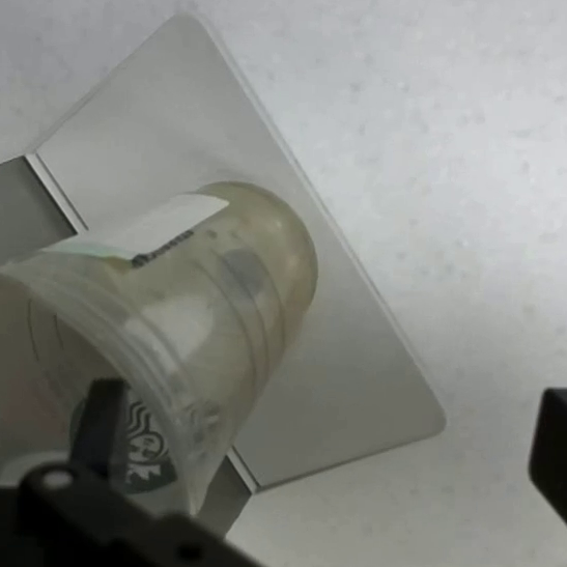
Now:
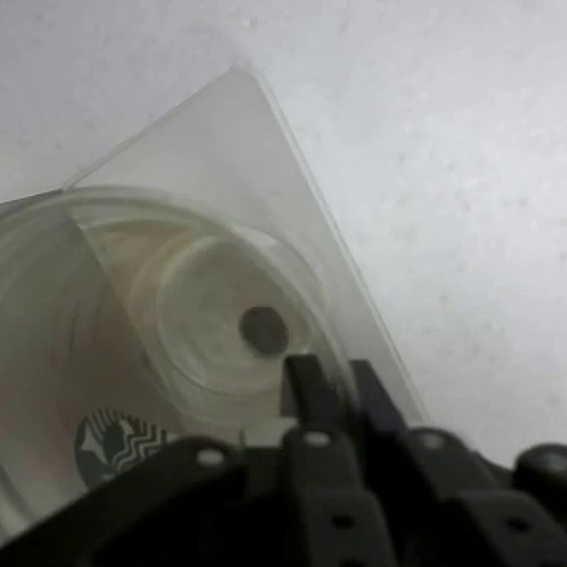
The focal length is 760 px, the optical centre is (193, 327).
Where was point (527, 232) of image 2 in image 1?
[486, 148]
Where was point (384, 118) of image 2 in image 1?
[333, 48]
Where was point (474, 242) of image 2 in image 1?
[435, 163]
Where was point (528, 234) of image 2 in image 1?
[487, 150]
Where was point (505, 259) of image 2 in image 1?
[467, 177]
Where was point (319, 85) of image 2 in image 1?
[266, 21]
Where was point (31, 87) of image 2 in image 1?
out of view
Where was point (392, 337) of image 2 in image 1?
[365, 267]
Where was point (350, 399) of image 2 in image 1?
on the gripper
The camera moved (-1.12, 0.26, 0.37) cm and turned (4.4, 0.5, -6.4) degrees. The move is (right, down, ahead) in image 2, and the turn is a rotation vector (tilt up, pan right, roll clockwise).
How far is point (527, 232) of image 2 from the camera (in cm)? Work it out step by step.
Same point in image 1: (486, 148)
Lens distortion: small
With the camera's turn undone = (486, 148) rotated by (-4.4, -0.5, 6.4) degrees = (489, 242)
Shift in x = 489 - 527 = -38 px
Pixels from centre = 489 - 193 = 296 px
Depth = (focal length * move right - pixels from centre * move ahead) / shift = (760 * (-1.12) - 296 * 0.37) / (-38) = (-851.2 - 109.52) / (-38) = -960.72 / (-38) = 25.3 cm
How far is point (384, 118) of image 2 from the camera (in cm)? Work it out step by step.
Same point in image 1: (333, 48)
Lens distortion: small
With the camera's turn undone = (333, 48) rotated by (-4.4, -0.5, 6.4) degrees = (349, 129)
Shift in x = 349 - 384 = -35 px
Pixels from centre = 349 - 193 = 156 px
Depth = (focal length * move right - pixels from centre * move ahead) / shift = (760 * (-1.12) - 156 * 0.37) / (-35) = (-851.2 - 57.72) / (-35) = -908.92 / (-35) = 26.0 cm
